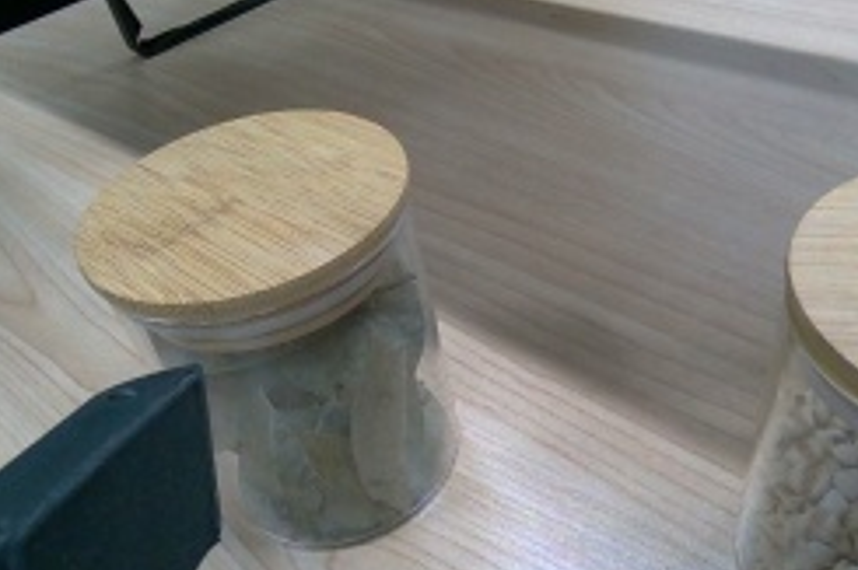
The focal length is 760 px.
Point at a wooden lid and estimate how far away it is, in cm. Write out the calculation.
Position in the image: (253, 211)
Edge pixels: (77, 259), (407, 177)
Size in pixels = √((407 - 77)² + (259 - 177)²) = 340 px
True size ≈ 6.4 cm
Depth = focal length · true size / size in pixels = 760 · 6.4 / 340 = 14.3 cm
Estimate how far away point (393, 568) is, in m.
0.185
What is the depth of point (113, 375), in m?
0.246
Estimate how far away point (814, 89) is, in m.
0.319
